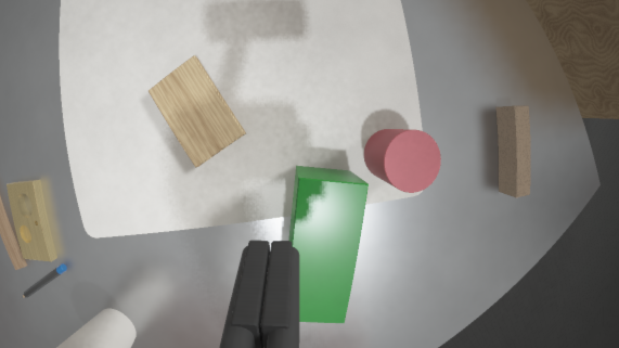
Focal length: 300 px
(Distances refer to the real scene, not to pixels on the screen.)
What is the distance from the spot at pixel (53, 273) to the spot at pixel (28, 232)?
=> 2 inches
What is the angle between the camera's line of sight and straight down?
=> 10 degrees
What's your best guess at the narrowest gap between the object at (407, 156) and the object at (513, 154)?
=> 4 inches
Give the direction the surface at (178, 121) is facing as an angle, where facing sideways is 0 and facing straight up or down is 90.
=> 90 degrees
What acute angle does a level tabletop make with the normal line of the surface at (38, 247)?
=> 90 degrees
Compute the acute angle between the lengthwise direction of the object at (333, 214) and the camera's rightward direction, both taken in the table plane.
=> 84 degrees
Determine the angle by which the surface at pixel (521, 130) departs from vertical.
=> 88 degrees
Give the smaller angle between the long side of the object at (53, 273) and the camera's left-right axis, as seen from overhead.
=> 29 degrees
